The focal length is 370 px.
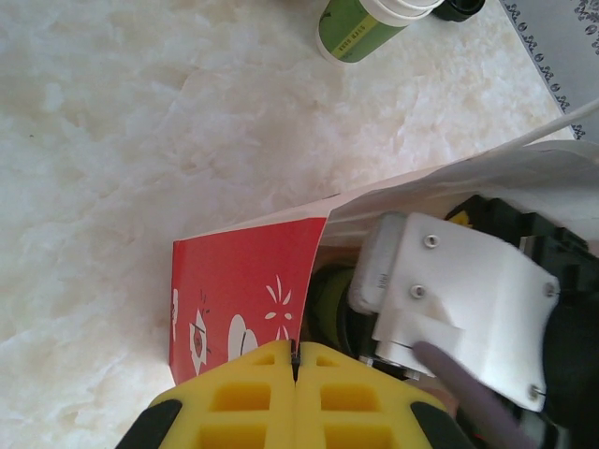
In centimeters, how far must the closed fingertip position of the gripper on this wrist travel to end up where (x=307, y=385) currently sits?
2.5

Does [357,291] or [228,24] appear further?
[228,24]

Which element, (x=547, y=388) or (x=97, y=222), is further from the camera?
(x=97, y=222)

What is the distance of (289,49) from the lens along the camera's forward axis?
39.9 cm

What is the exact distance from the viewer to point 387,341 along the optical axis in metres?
0.127

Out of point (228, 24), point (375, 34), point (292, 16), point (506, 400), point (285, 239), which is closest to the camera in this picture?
point (285, 239)

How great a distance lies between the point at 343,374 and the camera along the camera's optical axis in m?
0.074

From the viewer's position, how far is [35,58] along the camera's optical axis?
0.304 meters

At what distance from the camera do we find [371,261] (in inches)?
5.37

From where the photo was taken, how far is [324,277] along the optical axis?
1.038 feet

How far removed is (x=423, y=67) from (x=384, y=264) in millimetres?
425

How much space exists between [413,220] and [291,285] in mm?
61

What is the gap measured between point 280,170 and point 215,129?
0.075 meters

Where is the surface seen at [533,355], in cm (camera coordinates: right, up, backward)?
(9.0, -4.8, -13.6)

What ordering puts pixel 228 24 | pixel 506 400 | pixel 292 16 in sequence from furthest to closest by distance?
1. pixel 292 16
2. pixel 228 24
3. pixel 506 400

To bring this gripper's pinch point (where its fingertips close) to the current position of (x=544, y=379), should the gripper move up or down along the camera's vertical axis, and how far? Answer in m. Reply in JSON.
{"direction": "down", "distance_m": 0.023}

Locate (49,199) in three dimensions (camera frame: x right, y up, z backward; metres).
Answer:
(-0.199, 0.023, -0.297)

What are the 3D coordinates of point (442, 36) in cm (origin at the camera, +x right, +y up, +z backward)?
(20.2, 25.8, -49.4)

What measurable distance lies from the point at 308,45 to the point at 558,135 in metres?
0.430

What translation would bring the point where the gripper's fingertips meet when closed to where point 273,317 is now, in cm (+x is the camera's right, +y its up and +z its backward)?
(-0.7, 0.8, -1.5)

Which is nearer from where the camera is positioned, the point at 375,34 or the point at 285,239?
the point at 285,239

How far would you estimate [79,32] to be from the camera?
0.319 meters

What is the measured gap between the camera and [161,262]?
32.5cm

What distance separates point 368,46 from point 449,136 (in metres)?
0.176

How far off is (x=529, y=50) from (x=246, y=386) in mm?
691

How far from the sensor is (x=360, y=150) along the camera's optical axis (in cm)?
42.1

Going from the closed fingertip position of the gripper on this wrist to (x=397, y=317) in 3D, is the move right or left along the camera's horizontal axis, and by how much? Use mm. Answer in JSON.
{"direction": "right", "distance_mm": 35}
